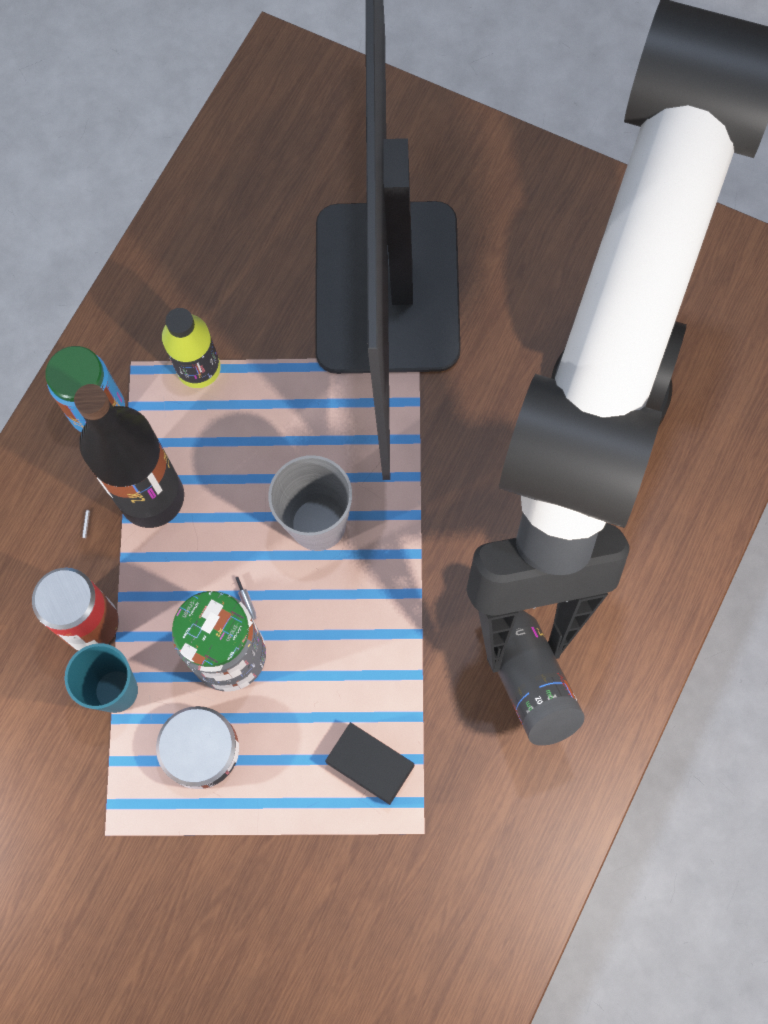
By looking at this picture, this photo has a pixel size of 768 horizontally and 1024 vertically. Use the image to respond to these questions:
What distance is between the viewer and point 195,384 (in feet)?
5.39

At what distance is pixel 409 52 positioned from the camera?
250.8 cm

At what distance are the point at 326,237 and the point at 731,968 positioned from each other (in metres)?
1.19

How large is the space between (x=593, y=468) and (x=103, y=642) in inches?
25.07

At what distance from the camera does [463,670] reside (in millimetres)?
1547

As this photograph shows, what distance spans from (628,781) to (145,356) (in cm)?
73.8

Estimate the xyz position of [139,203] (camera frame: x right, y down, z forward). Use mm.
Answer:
(-422, -532, 2437)

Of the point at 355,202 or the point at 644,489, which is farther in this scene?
the point at 355,202

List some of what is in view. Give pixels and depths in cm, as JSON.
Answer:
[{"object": "cup", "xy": [101, 679], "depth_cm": 155.2}, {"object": "bottle", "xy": [128, 460], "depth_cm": 141.7}]

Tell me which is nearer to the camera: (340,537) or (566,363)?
(566,363)

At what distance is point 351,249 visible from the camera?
1.69 metres

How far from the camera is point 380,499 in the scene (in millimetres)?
1606

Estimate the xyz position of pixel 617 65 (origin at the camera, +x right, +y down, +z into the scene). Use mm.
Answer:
(411, -785, 2485)

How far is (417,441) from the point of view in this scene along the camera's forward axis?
63.99 inches

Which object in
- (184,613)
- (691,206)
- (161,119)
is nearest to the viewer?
(691,206)

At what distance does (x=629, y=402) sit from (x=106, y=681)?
2.255ft

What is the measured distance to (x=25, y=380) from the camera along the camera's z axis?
92.40 inches

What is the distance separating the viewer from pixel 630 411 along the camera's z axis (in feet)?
3.90
